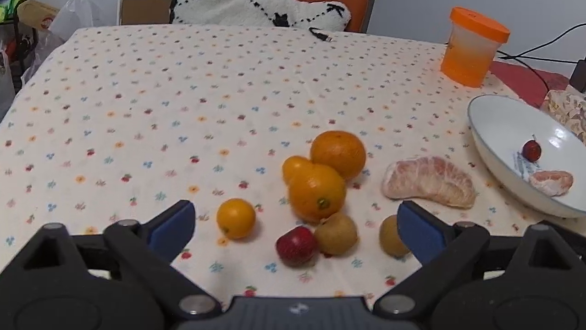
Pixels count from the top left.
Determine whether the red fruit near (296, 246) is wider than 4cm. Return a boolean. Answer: False
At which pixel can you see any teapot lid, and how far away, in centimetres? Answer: No teapot lid in view, so I can't say.
